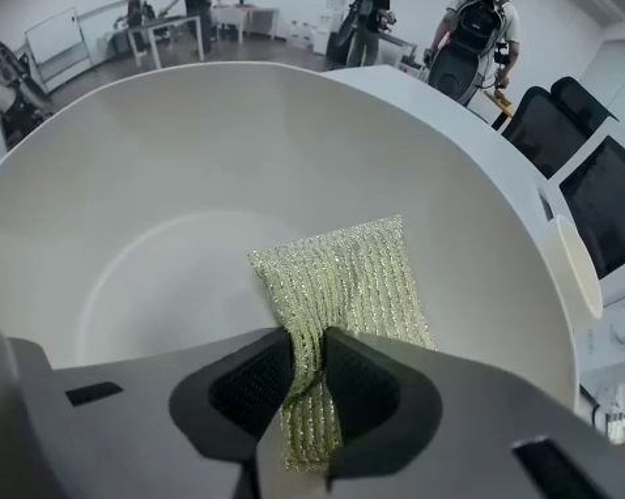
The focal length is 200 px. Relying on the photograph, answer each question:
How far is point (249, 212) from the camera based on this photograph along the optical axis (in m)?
0.132

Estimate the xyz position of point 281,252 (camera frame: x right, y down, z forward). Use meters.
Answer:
(-0.019, 0.002, 0.120)

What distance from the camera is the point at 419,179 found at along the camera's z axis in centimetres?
9.8

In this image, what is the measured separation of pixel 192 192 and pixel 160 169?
2.8 cm

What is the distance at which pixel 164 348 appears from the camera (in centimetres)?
9.2

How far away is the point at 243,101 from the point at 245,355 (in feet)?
0.460

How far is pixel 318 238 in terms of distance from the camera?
12.4 centimetres

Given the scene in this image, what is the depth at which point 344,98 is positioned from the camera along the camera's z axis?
9.4 cm

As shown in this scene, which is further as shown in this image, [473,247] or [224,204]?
[224,204]

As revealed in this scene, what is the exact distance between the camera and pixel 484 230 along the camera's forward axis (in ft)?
0.257

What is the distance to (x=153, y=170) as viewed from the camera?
10.4 centimetres

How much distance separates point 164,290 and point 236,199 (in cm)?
7.6

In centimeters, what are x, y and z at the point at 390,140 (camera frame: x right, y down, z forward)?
(4.4, -6.0, 9.7)

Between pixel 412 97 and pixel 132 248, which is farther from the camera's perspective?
pixel 412 97

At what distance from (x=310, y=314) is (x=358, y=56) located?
3.227 m

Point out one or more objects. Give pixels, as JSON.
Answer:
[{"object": "yellow-green knitted mesh scrubber", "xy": [351, 274]}]

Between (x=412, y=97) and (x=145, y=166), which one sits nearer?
(x=145, y=166)

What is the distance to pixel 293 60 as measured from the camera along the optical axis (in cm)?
228.3
